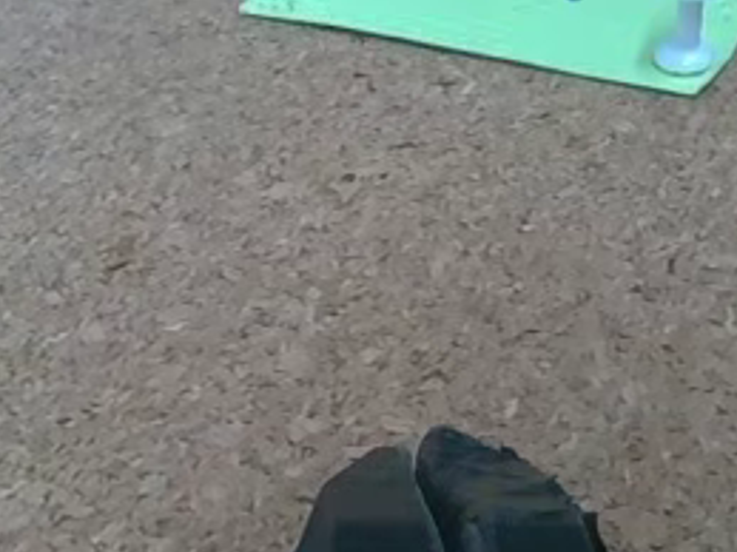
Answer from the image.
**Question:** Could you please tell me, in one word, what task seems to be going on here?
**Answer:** Pinning

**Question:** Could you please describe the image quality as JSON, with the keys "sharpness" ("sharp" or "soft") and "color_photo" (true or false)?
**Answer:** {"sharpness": "soft", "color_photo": true}

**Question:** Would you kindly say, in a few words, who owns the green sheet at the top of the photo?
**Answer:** Sorry, the photo can't tell.

**Question:** Checking: how far is the standing white pin at (684, 24) from my camera right now? [m] Answer in JSON.
**Answer:** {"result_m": 0.156}

**Question:** What distance separates the point at (203, 453) from the camera? [m] Answer in JSON.
**Answer:** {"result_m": 0.113}

